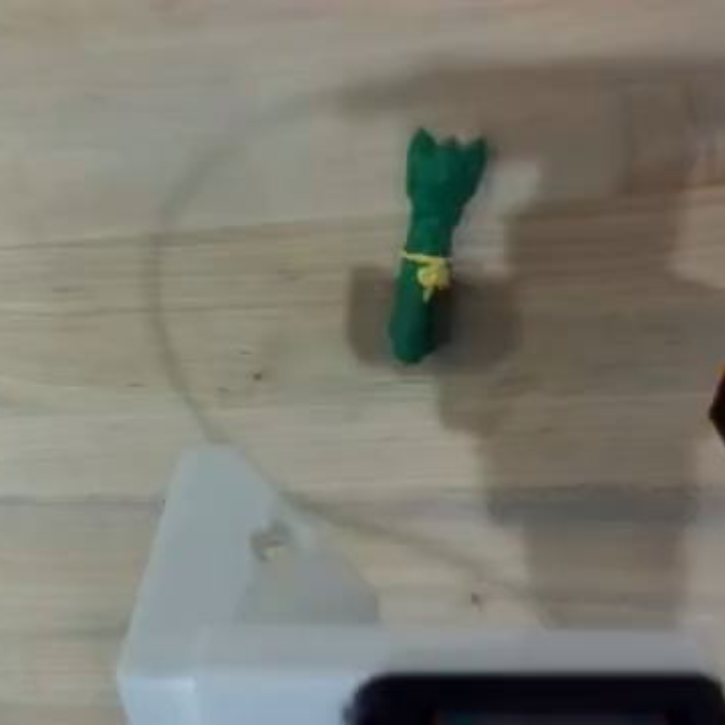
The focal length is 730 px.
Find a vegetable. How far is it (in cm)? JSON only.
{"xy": [431, 246], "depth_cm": 32.2}
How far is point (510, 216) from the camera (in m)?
0.33
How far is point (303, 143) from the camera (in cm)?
34.1
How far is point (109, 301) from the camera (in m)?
0.38
